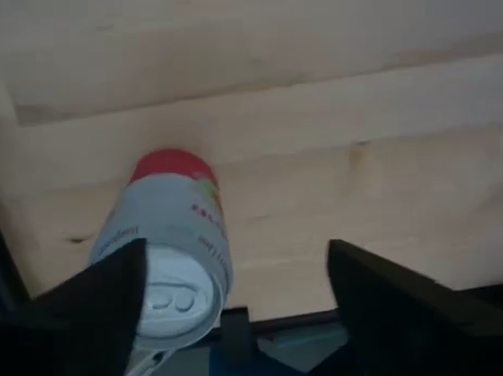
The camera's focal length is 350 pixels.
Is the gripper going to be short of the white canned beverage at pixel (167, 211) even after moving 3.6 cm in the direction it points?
Yes
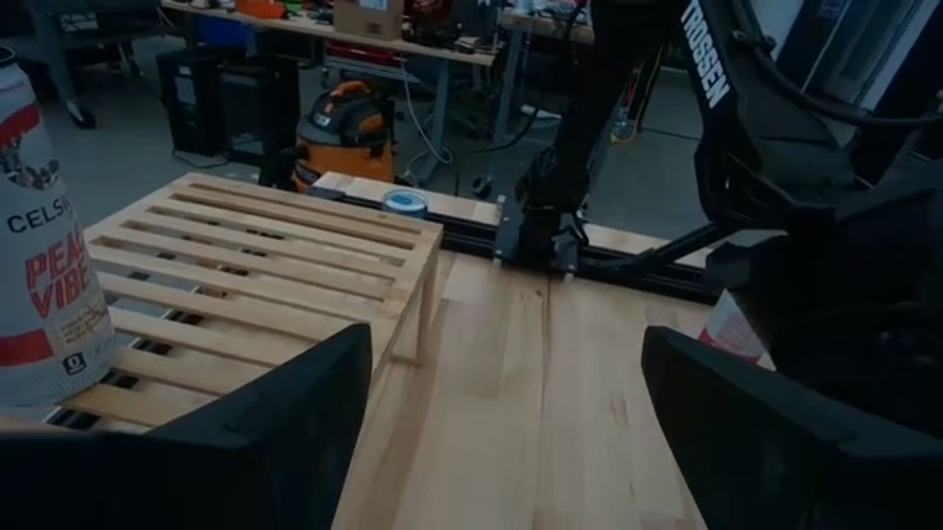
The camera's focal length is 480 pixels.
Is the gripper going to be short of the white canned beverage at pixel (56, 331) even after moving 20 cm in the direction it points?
No
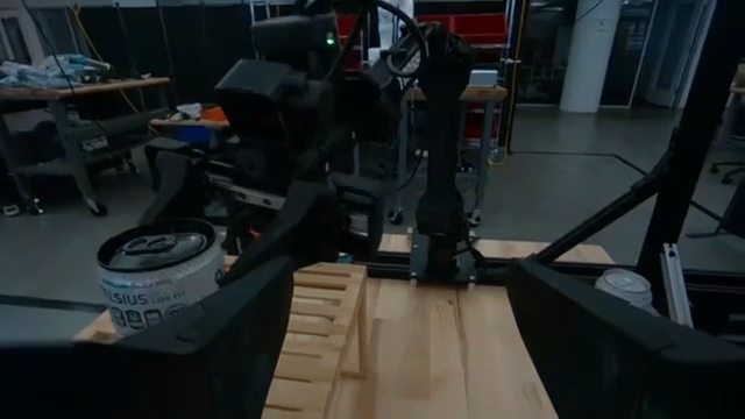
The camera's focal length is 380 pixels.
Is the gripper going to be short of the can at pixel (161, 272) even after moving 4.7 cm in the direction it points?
Yes
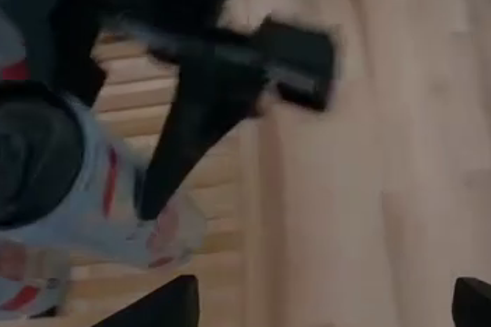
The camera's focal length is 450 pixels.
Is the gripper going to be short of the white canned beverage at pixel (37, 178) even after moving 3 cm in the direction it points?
Yes
